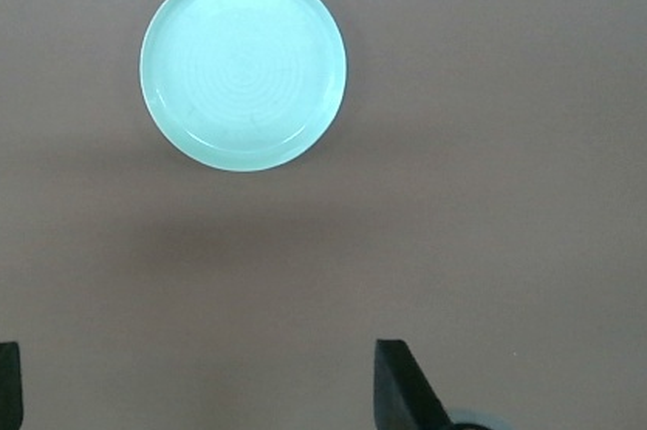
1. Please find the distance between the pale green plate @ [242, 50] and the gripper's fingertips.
15.9 inches.
